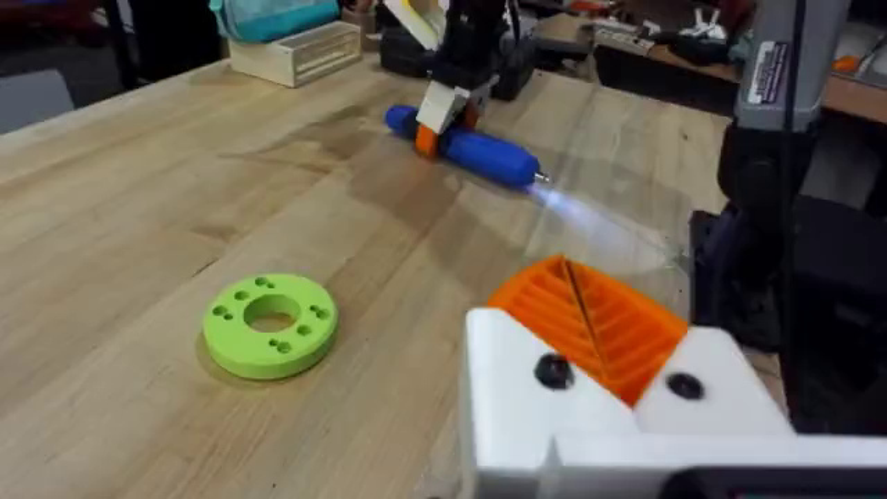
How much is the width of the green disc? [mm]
Roughly 85 millimetres.
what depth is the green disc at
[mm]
Roughly 323 millimetres.
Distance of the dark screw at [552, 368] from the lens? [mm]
Roughly 109 millimetres.
